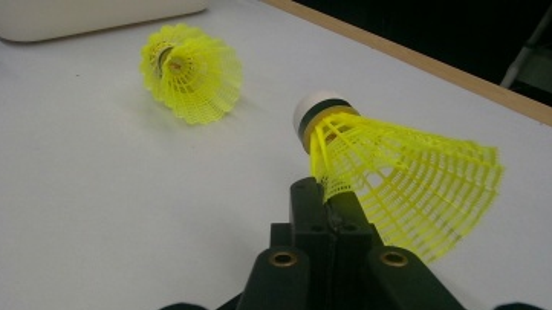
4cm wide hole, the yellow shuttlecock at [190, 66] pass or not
no

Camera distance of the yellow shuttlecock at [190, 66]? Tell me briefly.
26.3cm from the camera.

